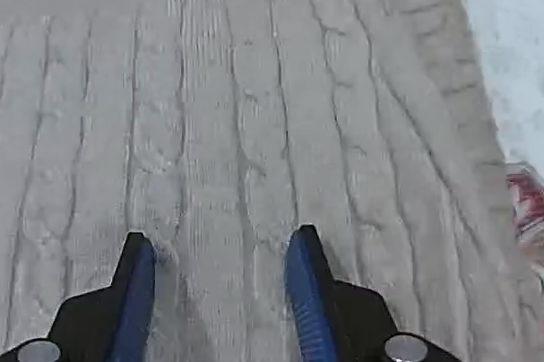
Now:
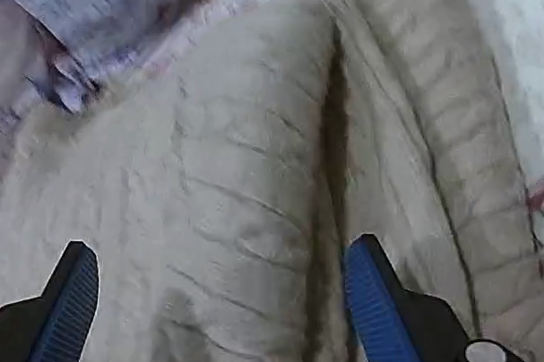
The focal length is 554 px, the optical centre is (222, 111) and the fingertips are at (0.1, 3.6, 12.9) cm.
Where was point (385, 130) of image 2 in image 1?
[391, 53]
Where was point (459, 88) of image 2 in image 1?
[453, 49]
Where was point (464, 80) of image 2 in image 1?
[458, 45]
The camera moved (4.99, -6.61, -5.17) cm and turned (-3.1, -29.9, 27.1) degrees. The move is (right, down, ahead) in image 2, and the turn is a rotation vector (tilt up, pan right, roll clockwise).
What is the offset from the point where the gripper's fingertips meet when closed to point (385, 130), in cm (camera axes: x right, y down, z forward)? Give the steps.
Same point in image 1: (391, 53)
Lens distortion: small
Corrected for the turn = (391, 53) rotated by (3.1, 29.9, -27.1) degrees = (721, -187)
Parallax in x = 721 − 385 = 336 px
Pixels from centre = 721 − 222 = 499 px
Depth = (focal length × move right − pixels from centre × move ahead) ÷ parallax = (554 × 4.99 − 499 × (-5.17)) ÷ 336 = (2764.46 − (-2579.83)) ÷ 336 = 5344.29 ÷ 336 = 15.9 cm
Right of the camera ≈ 4.9 cm
Down from the camera ≈ 0.6 cm
Offset = (right, down, depth) − fingertips = (4.9, 0.6, 15.9) − (0.1, 3.6, 12.9) = (4.8, -3.0, 3.0) cm
If I closed now, would that point be between the fingertips? no
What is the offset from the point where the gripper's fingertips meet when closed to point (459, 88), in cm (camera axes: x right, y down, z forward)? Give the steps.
Same point in image 1: (453, 49)
Lens distortion: significant, but it mostly cancels in the depth
Corrected for the turn = (453, 49) rotated by (3.1, 29.9, -27.1) degrees = (829, -255)
Parallax in x = 829 − 459 = 370 px
Pixels from centre = 829 − 222 = 607 px
Depth = (focal length × move right − pixels from centre × move ahead) ÷ parallax = (554 × 4.99 − 607 × (-5.17)) ÷ 370 = (2764.46 − (-3138.19)) ÷ 370 = 5902.65 ÷ 370 = 16.0 cm
Right of the camera ≈ 7.3 cm
Down from the camera ≈ -0.7 cm
Offset = (right, down, depth) − fingertips = (7.3, -0.7, 16.0) − (0.1, 3.6, 12.9) = (7.2, -4.3, 3.1) cm
If I closed now, would that point be between the fingertips? no
